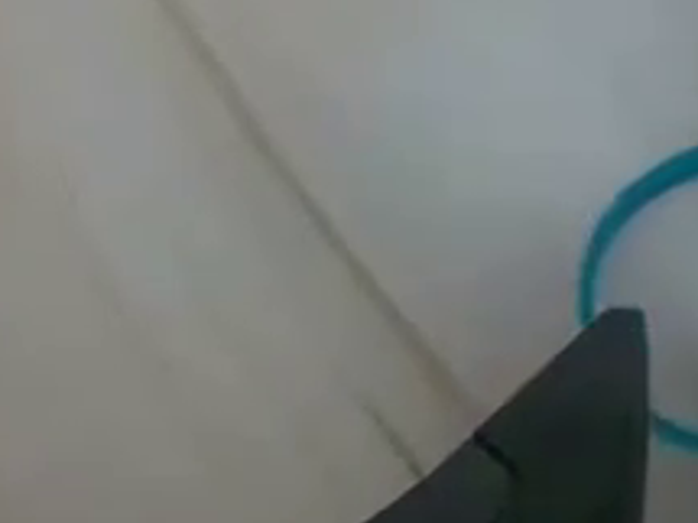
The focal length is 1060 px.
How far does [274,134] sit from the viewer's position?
13.5 cm

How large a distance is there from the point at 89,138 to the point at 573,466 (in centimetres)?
8.8

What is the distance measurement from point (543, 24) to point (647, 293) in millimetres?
36

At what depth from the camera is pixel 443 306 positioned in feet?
0.423

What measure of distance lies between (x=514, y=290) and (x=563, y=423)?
52mm

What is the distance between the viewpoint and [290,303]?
13.3 cm

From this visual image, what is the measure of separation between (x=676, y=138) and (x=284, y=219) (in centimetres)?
4.9

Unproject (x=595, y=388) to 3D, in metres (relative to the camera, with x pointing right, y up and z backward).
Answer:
(0.020, -0.010, -0.083)

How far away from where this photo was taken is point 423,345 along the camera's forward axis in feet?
0.423

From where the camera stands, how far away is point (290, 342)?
5.20 inches

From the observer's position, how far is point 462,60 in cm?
13.2

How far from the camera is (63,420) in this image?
0.136 metres

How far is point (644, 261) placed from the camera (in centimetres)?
12.5

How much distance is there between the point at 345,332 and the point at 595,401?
54 millimetres

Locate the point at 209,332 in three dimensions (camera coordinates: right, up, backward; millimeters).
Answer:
(-15, -8, -134)

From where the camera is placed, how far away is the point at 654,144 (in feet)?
0.413

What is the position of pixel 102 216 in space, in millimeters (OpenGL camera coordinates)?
(-28, 6, -138)
